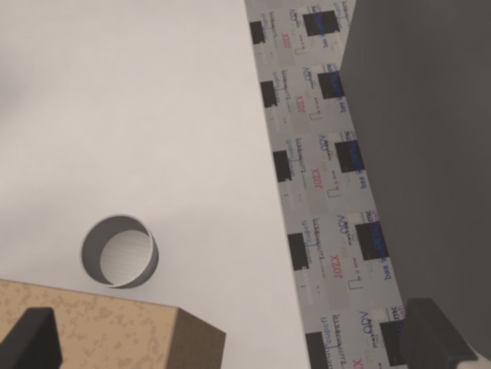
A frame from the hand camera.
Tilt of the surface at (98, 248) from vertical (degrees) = 8
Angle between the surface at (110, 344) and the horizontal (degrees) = 0
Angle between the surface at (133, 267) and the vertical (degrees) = 90
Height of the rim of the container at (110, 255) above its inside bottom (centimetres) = 3.2
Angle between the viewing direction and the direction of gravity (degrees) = 23
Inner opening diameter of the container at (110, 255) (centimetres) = 5.9
